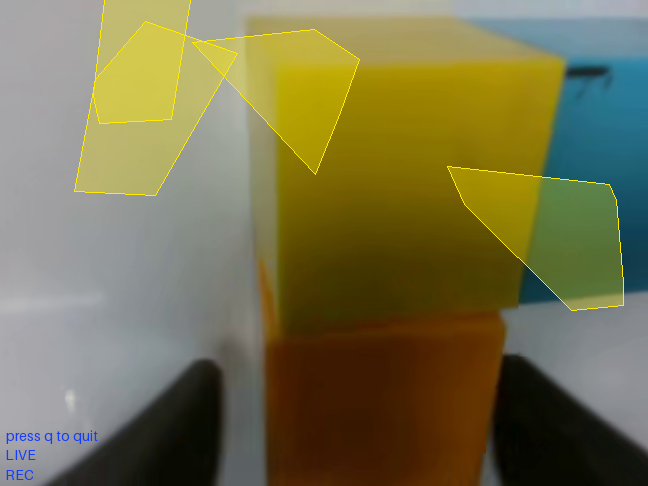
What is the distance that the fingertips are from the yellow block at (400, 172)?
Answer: 5.5 cm
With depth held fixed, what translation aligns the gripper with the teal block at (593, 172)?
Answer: Right 3.5 cm / up 5.0 cm
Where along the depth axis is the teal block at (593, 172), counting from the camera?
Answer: 7.7 cm
